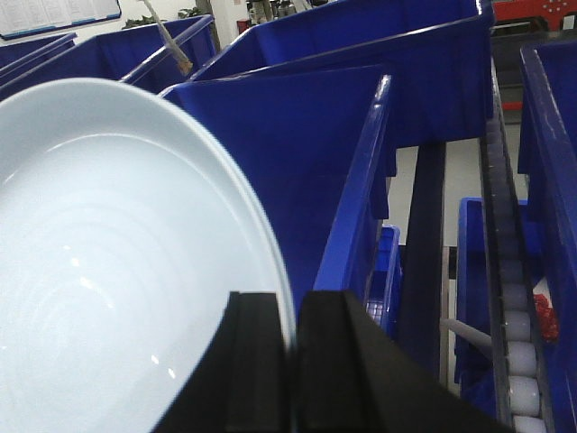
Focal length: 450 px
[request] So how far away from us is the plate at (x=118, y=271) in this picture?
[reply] Roughly 16.6 cm
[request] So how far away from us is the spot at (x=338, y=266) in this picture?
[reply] Roughly 29.8 cm
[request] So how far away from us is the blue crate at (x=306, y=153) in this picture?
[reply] Roughly 69.1 cm
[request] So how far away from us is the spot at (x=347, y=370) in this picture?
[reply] Roughly 8.5 cm
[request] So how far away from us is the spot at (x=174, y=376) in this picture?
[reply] Roughly 15.3 cm
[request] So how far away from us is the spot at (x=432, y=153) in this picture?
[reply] Roughly 66.2 cm
